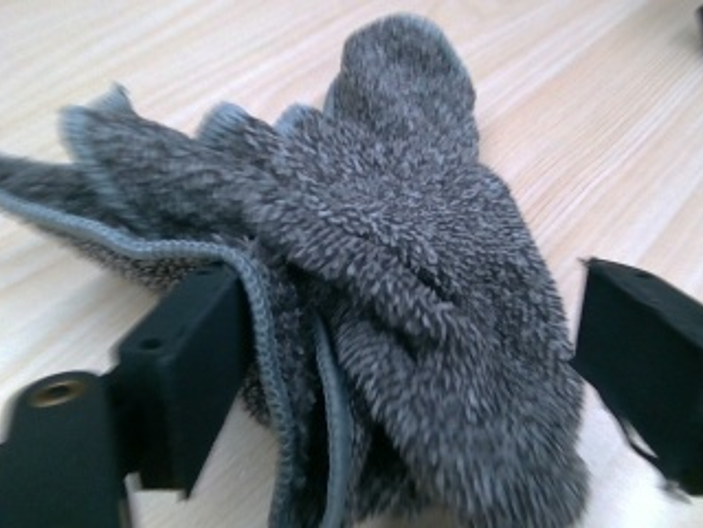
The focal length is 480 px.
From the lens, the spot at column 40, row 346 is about 6.1 inches away.
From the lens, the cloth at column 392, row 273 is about 3.9 inches away.
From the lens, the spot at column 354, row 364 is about 3.9 inches away.
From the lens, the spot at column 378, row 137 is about 6.4 inches away.
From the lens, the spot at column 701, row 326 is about 2.7 inches away.
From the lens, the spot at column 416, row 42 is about 7.3 inches away.
